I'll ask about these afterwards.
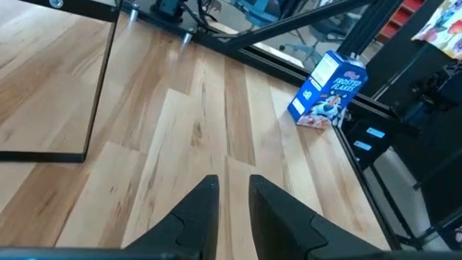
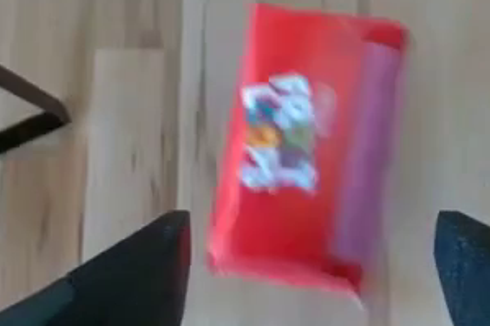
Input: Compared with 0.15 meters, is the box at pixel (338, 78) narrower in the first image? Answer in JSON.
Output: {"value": true}
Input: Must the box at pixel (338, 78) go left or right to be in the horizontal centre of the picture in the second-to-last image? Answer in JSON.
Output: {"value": "left"}
